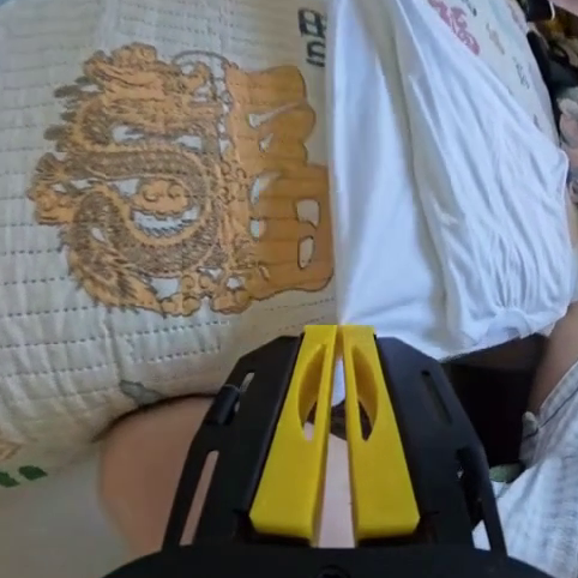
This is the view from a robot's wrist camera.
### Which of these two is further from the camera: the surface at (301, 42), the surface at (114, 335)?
surface at (301, 42)

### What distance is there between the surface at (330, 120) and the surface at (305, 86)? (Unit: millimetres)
30

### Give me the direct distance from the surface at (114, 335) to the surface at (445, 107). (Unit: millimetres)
326

